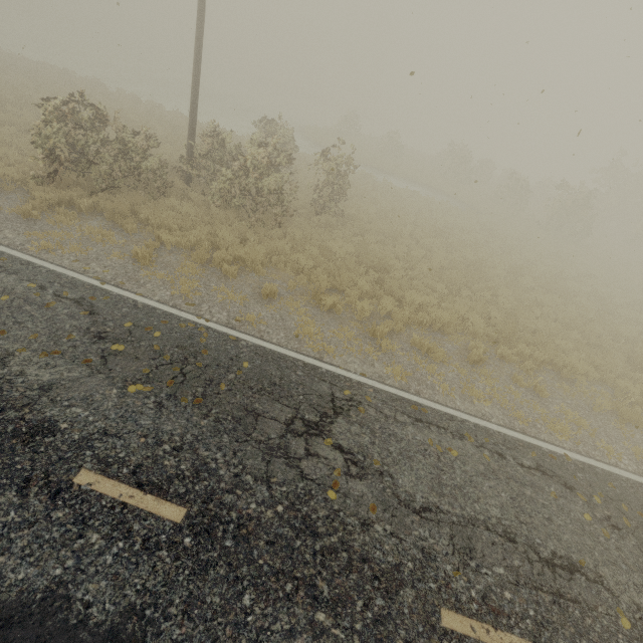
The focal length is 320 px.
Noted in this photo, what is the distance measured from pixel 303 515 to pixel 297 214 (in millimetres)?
12063

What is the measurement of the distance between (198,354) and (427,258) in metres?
10.7

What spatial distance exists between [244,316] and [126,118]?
61.3ft

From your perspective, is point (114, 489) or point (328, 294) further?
point (328, 294)

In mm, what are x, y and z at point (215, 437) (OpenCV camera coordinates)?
(-1677, 1836, 5086)

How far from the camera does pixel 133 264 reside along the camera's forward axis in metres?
8.39

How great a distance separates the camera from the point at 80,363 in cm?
552

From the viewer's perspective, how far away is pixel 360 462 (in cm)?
539

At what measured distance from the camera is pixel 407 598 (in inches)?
160

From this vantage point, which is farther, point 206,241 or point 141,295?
point 206,241

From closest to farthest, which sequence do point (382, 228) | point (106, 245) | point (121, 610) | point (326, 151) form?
point (121, 610) → point (106, 245) → point (326, 151) → point (382, 228)

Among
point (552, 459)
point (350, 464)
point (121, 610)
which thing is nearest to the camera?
point (121, 610)

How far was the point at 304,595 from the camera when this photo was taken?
3848 millimetres

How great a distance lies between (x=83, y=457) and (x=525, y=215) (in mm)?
30378

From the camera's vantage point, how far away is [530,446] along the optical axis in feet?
22.1

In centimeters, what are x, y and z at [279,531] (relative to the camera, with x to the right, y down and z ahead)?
(-56, 281, 429)

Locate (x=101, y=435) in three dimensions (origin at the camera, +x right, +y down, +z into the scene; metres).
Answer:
(-3.19, 1.66, 4.68)

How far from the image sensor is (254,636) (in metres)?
3.48

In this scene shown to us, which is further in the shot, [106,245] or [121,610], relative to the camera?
[106,245]

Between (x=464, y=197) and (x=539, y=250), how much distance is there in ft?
31.3

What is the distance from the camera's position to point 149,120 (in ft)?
64.3
